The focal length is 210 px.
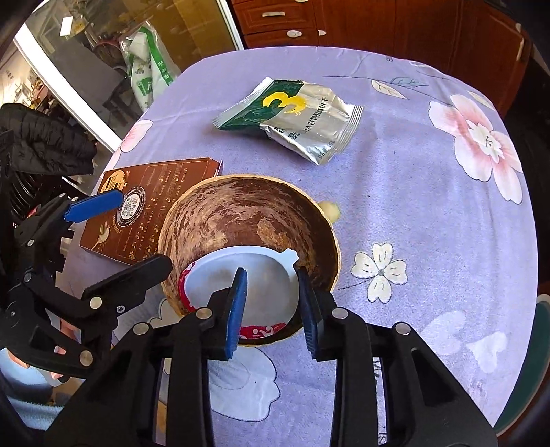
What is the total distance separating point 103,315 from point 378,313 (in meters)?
0.15

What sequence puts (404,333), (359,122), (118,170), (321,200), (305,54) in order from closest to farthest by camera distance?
(404,333)
(321,200)
(359,122)
(118,170)
(305,54)

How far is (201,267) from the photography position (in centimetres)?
11.9

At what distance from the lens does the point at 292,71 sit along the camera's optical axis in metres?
0.23

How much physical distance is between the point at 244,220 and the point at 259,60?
28.8cm

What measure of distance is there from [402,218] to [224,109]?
222 millimetres

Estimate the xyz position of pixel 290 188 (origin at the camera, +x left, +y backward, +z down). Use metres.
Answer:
(-0.009, -0.113, -0.018)

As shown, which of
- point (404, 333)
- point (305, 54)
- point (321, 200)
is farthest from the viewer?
point (305, 54)

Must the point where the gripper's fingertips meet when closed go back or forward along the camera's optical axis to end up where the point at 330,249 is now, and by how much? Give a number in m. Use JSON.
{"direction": "back", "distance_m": 0.019}

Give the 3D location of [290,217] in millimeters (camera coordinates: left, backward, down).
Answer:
(-11, -126, -2)

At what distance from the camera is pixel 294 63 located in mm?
242

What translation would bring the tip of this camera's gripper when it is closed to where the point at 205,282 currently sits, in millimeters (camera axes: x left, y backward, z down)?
(42, 10, 0)

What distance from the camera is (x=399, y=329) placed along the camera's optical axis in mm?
63

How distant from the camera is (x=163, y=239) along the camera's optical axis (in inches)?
4.29

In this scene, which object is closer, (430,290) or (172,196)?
(430,290)

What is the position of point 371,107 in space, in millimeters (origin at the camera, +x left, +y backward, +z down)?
(-102, -179, -119)

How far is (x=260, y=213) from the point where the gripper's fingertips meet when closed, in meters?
0.04

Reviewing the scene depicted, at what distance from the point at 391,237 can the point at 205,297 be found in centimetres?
12.8

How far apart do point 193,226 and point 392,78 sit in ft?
0.94

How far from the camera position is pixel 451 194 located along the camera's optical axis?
12.8cm

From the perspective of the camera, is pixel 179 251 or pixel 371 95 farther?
pixel 371 95

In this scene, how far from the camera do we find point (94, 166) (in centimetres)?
100.4

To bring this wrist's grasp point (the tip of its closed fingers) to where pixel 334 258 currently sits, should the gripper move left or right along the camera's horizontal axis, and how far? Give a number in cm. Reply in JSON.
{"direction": "right", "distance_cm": 3.1}

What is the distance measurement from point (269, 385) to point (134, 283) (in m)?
0.10

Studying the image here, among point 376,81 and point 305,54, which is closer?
point 376,81

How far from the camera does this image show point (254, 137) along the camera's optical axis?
0.19 meters

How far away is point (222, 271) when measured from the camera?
122 mm
